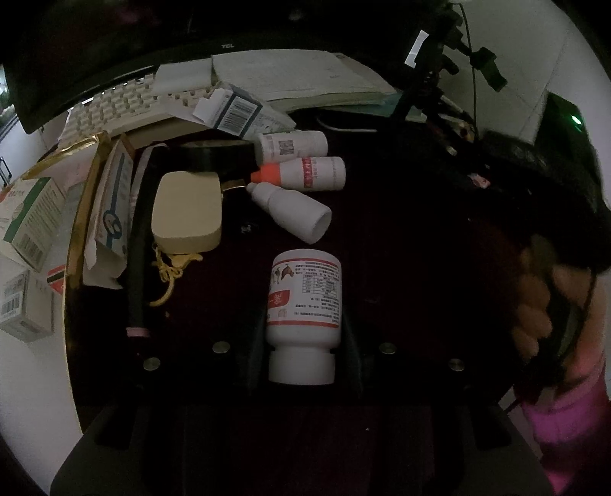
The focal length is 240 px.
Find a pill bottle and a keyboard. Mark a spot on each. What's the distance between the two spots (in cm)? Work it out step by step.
Pill bottle: pixel (304, 300), depth ~ 9.8 cm
Keyboard: pixel (126, 107), depth ~ 18.2 cm
Gap in the image plane ~ 28.5 cm
Depth gap = 18.2 - 9.8 = 8.4 cm
Straight-line distance = sqrt(gap in the image plane**2 + depth gap**2) = sqrt(28.5**2 + 8.4**2) = 29.7 cm
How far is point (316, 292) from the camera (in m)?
0.100
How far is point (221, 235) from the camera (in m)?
0.143
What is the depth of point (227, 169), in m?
0.159
